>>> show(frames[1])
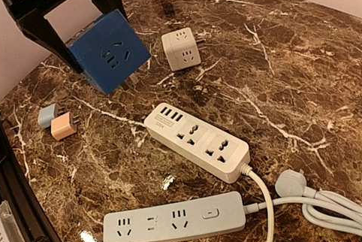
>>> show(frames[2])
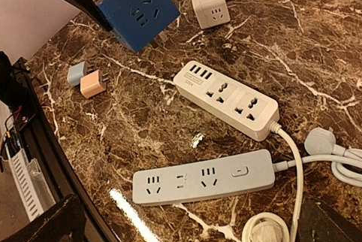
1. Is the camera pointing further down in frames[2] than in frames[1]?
yes
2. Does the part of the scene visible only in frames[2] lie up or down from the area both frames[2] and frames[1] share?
down
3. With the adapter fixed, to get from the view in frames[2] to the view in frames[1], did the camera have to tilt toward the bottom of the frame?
no
